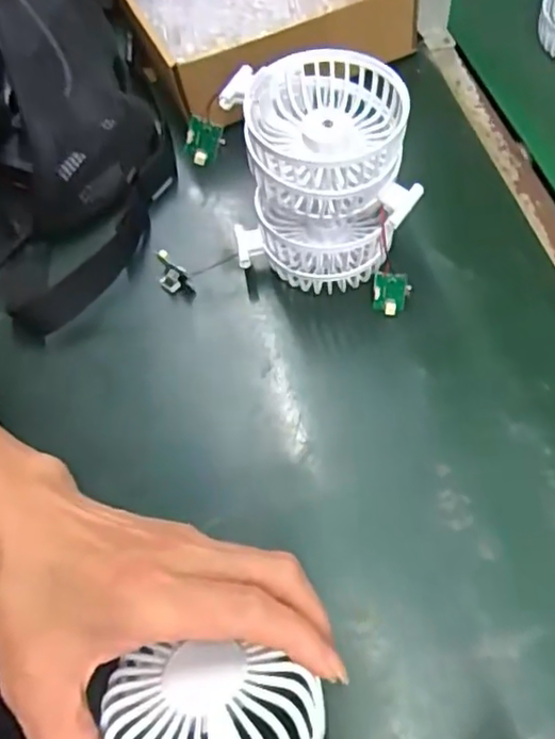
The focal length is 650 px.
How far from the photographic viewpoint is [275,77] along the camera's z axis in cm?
36.3

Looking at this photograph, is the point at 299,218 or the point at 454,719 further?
the point at 299,218

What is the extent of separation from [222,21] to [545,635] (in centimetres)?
49.7

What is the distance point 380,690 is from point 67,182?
0.379m

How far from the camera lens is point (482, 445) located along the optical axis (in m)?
0.382

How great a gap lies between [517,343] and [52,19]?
0.436m

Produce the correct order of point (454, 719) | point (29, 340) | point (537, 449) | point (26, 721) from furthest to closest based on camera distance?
point (29, 340), point (537, 449), point (454, 719), point (26, 721)

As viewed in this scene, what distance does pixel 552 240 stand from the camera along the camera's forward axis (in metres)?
0.439

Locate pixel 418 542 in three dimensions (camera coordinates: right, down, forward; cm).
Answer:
(8.0, 9.4, 37.2)

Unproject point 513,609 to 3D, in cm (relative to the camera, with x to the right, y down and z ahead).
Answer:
(12.5, 12.3, 34.9)

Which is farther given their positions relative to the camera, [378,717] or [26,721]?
[378,717]

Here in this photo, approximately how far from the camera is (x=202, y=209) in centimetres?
48.8

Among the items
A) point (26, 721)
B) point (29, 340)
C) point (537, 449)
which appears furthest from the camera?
point (29, 340)

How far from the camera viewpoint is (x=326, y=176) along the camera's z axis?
14.04 inches

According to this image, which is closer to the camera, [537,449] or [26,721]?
[26,721]

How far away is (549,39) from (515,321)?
11.34 inches

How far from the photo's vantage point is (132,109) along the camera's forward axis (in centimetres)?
47.5

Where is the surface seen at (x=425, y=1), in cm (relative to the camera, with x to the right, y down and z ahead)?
(12.1, -30.1, 49.3)

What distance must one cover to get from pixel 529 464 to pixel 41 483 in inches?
10.20

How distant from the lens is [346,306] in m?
0.432

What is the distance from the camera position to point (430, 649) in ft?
1.144

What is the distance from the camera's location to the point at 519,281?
409 mm

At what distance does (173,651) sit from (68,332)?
22.4 cm
